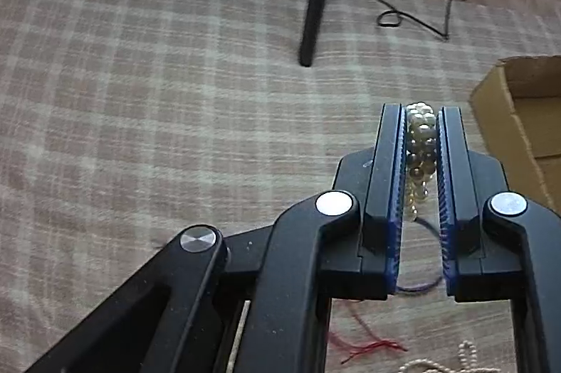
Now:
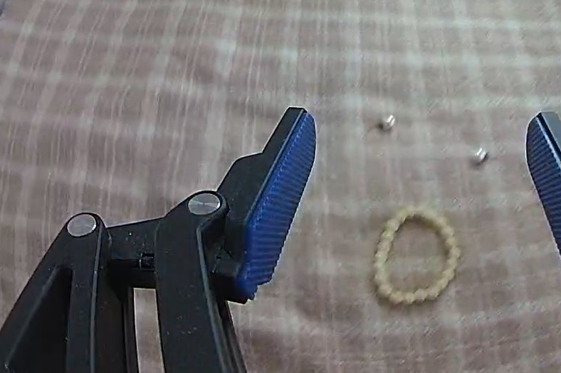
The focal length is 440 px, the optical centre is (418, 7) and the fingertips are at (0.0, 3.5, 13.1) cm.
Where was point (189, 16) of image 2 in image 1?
[7, 113]
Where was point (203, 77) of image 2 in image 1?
[14, 182]
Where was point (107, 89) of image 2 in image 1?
out of view
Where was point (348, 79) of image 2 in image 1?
[139, 195]
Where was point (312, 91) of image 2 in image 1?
[106, 205]
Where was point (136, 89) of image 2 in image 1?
out of view
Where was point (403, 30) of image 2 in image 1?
[198, 144]
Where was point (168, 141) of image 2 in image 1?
out of view
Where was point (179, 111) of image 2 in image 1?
out of view
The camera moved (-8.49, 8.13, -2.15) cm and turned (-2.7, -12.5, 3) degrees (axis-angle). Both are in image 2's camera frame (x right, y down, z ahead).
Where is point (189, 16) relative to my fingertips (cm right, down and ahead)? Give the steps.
In image 1: (7, 113)
Lens distortion: too large to triangulate
Estimated depth ≈ 31.7 cm
Right of the camera ≈ -18.2 cm
Down from the camera ≈ 0.7 cm
From the fingertips = (right, down, depth) − fingertips = (-18.2, 0.7, 31.7) − (0.0, 3.5, 13.1) = (-18.2, -2.8, 18.6) cm
Would the fingertips close on that exact spot? no
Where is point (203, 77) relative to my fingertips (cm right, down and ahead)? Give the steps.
In image 1: (14, 182)
Lens distortion: too large to triangulate
Estimated depth ≈ 28.6 cm
Right of the camera ≈ -15.4 cm
Down from the camera ≈ 5.0 cm
From the fingertips = (right, down, depth) − fingertips = (-15.4, 5.0, 28.6) − (0.0, 3.5, 13.1) = (-15.4, 1.5, 15.5) cm
Would the fingertips close on that exact spot? no
